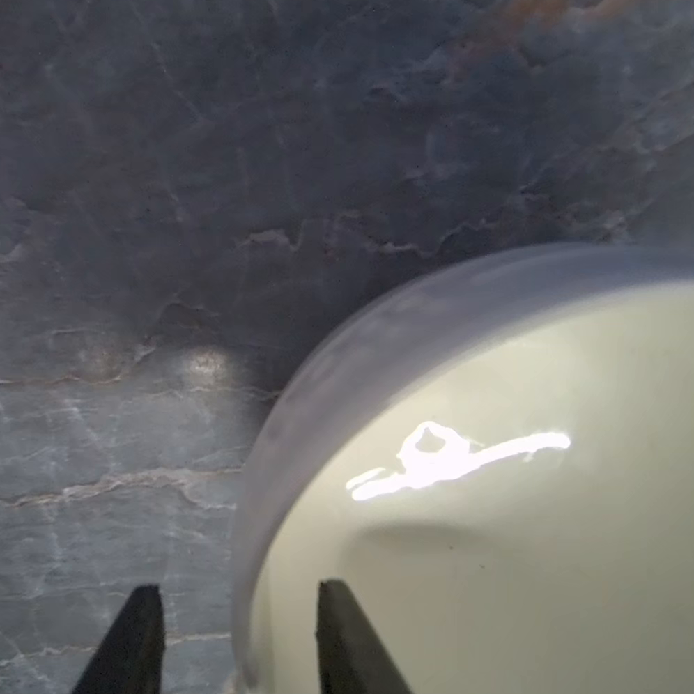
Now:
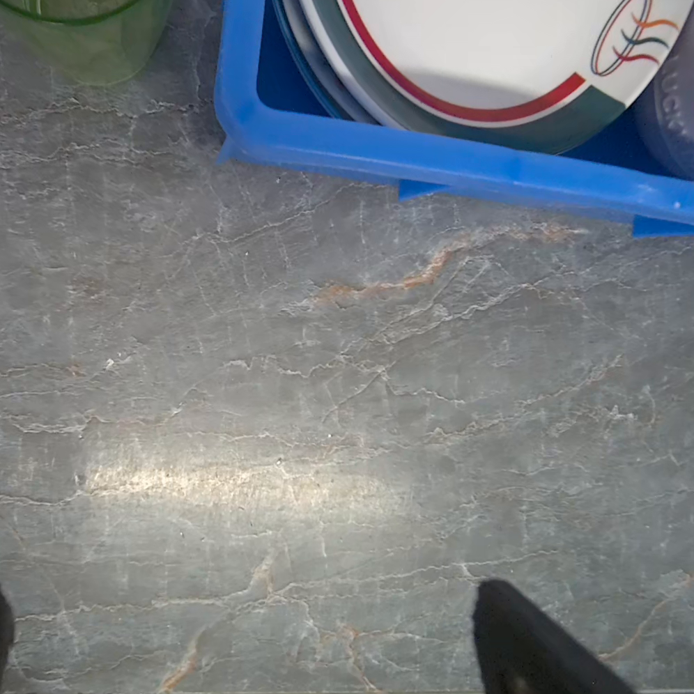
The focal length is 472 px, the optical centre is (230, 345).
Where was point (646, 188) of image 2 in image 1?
out of view
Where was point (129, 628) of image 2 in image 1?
hidden
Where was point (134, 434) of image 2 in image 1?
[69, 401]
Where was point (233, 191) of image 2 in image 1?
out of view
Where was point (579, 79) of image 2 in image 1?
out of view
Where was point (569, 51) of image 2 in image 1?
out of view
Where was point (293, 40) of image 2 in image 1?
out of view
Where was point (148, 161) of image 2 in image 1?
out of view
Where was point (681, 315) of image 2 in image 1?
out of view
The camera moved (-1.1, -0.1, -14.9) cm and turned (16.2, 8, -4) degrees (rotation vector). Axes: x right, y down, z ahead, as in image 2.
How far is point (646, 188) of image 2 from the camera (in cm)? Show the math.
Match in image 1: out of view, so can't triangulate
Depth by eye ≈ 17.7 cm
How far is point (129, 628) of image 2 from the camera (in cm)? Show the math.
Match in image 1: hidden, so can't triangulate
Depth by eye ≈ 28.4 cm
